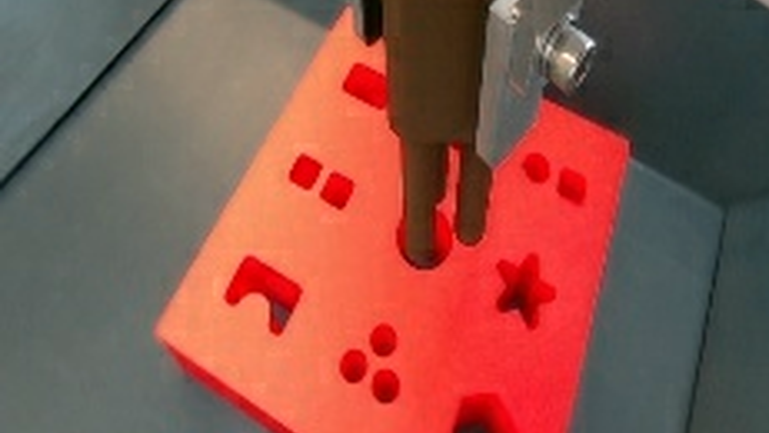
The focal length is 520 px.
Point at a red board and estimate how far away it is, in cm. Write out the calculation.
Location: (301, 308)
Edge pixels: (245, 180), (579, 374)
Size in the image = sqrt((579 - 245)^2 + (374 - 180)^2) = 386 px
Real size: about 22.7 cm
Depth = focal length * real size / size in the image = 520 * 22.7 / 386 = 30.6 cm
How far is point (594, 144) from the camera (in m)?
0.366
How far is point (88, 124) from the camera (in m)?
0.417
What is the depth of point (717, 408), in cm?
32.6
